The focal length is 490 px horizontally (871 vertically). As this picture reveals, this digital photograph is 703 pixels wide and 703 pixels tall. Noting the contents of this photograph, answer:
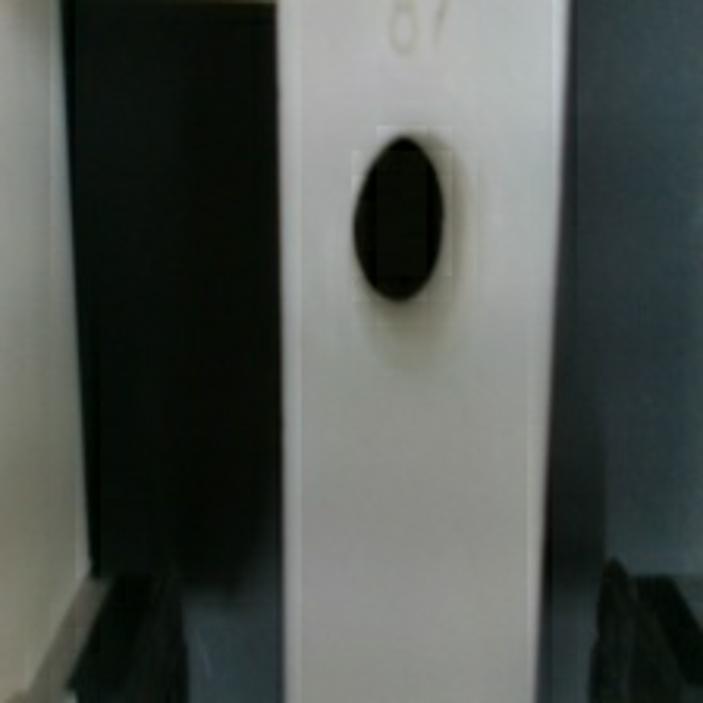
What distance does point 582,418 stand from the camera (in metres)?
0.087

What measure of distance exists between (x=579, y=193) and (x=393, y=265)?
3.3cm

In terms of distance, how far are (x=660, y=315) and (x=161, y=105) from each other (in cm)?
8.6

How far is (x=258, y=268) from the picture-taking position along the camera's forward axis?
0.278 feet

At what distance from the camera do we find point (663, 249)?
0.276ft

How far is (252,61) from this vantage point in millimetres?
81

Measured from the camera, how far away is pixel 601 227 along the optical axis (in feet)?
0.274

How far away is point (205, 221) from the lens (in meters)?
0.084

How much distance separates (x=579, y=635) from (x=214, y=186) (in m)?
0.080

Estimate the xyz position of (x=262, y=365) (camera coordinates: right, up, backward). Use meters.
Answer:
(-0.017, -0.002, -0.087)

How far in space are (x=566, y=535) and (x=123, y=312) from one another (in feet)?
0.266

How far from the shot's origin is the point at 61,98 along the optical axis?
75 mm

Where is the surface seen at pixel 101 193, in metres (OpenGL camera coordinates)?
(-0.043, 0.014, -0.083)

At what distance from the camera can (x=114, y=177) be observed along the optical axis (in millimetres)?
83

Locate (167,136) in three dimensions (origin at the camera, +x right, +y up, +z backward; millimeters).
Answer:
(-31, 20, -82)

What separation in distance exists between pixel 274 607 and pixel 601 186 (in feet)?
0.231

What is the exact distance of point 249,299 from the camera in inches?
3.36

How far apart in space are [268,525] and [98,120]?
48mm
